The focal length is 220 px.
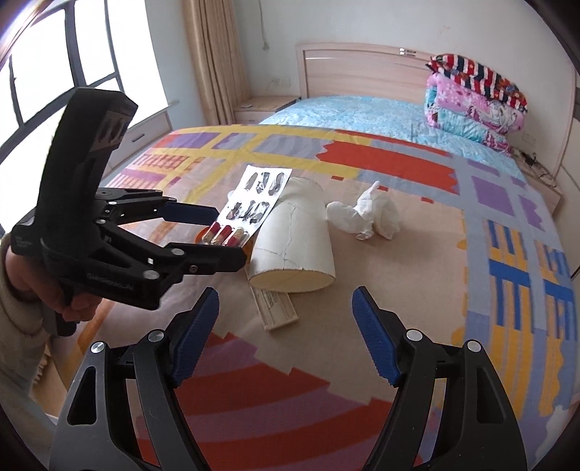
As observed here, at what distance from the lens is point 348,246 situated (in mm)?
175

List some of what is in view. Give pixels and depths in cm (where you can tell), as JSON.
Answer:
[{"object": "white paper cup", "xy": [294, 241], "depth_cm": 14.6}, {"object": "crumpled tissue", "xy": [363, 216], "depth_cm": 15.5}, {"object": "flat wooden strip", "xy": [276, 308], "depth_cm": 14.9}, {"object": "window", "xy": [54, 83]}, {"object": "bedspread", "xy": [417, 275], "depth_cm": 14.8}]

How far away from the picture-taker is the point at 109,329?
0.477 ft

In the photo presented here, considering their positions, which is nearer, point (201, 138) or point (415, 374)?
point (415, 374)

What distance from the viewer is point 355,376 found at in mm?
112

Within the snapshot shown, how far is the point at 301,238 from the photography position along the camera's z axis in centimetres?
14.8

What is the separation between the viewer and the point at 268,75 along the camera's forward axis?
1677 mm

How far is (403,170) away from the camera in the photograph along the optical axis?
0.233m

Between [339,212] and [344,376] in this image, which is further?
[339,212]

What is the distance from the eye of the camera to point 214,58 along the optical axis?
48.72 inches

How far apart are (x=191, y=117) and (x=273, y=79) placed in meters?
0.838

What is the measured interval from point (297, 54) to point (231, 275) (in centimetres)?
197.2

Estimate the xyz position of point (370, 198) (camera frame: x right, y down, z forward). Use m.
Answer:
(0.060, -0.028, 0.155)

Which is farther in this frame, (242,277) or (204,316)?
(242,277)

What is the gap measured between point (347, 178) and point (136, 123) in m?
1.597

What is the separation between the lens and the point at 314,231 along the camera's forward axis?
0.151m

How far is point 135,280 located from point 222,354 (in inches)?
3.15

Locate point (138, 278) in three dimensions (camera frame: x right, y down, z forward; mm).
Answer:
(-69, 19, 84)
